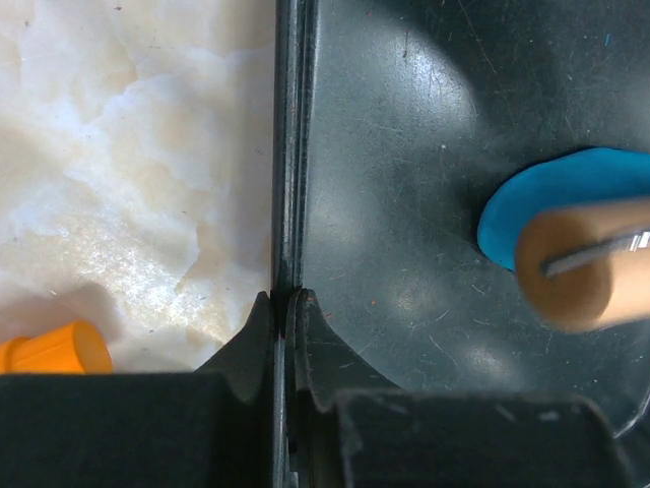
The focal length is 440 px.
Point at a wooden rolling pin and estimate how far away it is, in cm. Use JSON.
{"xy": [612, 258], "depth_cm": 12.5}
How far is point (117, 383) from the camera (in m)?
0.03
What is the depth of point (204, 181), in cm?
14.6
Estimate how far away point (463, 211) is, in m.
0.17
